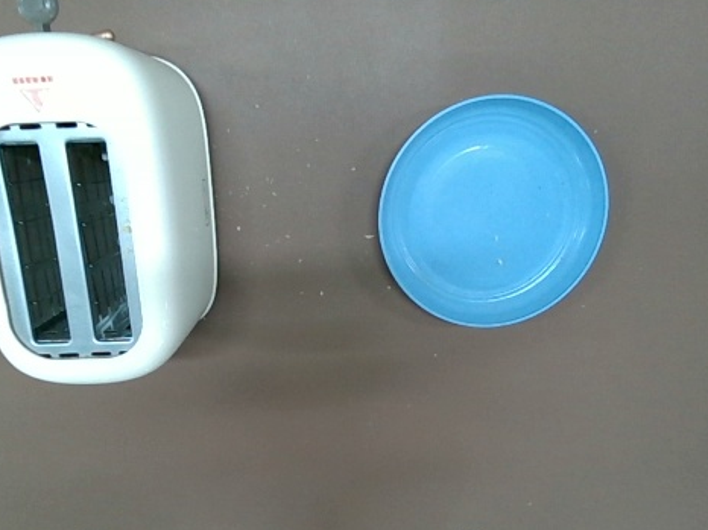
**Is the blue plate small enough across to fit a 40cm opening? Reply YES or NO.**
YES

**Who is nearer to the camera, the white toaster or the blue plate?**
the white toaster

**From the blue plate located at (494,210), how far is the white toaster located at (82,210)? No need to be exact.**
34cm

